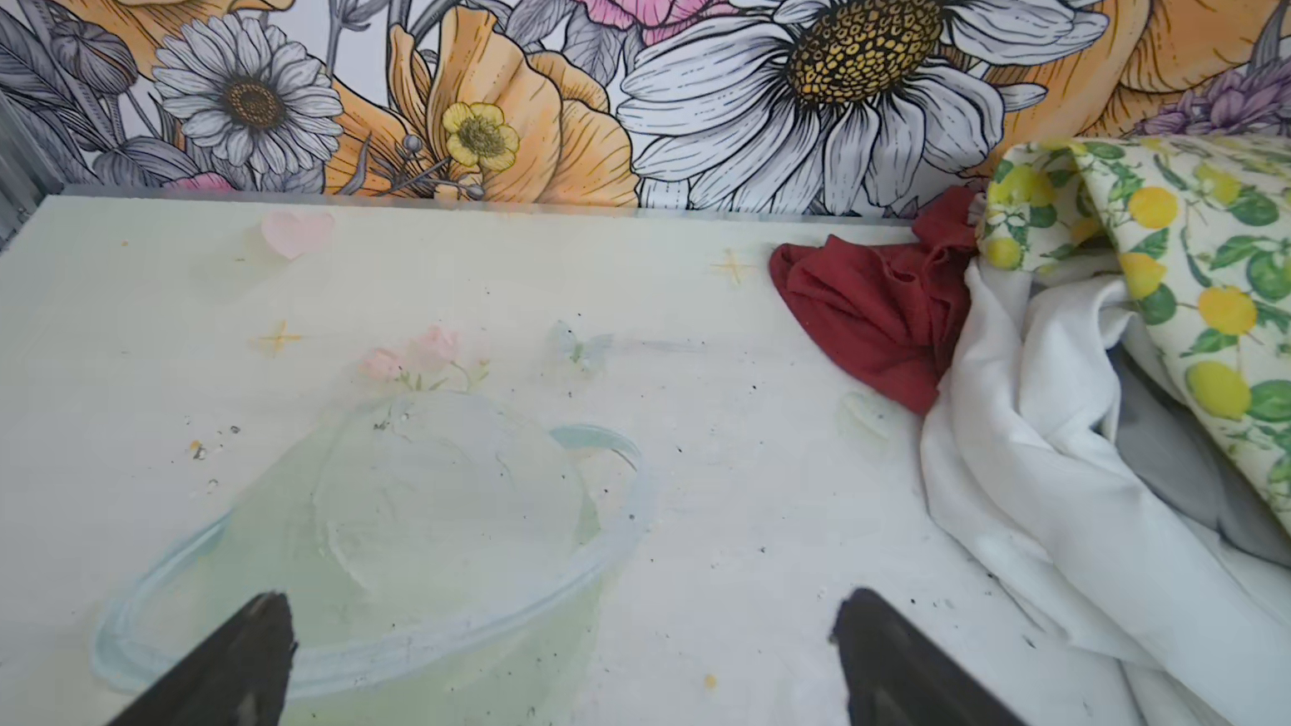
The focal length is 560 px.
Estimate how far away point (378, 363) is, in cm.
35.8
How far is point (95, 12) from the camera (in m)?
0.369
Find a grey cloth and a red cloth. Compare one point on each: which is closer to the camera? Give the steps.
Grey cloth: at (1166, 445), depth: about 28.4 cm
Red cloth: at (878, 303), depth: about 38.4 cm
Comparison: 28.4 < 38.4
Closer: grey cloth
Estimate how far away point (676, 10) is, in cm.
38.2
